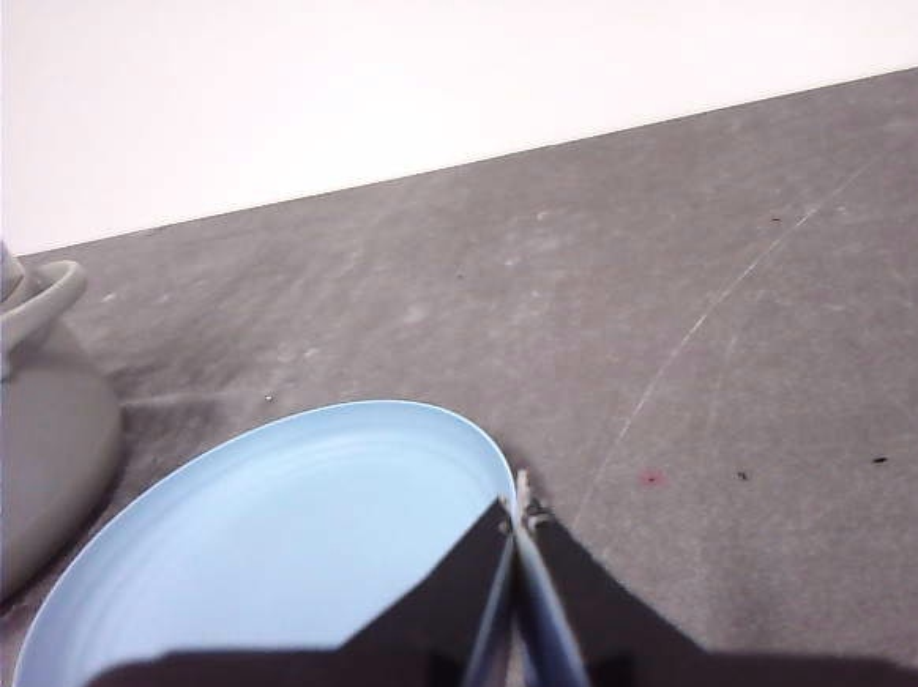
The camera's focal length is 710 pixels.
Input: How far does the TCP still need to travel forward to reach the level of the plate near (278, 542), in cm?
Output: 15.6
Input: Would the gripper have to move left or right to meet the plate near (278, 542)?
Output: left
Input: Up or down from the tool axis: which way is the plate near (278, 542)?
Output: down
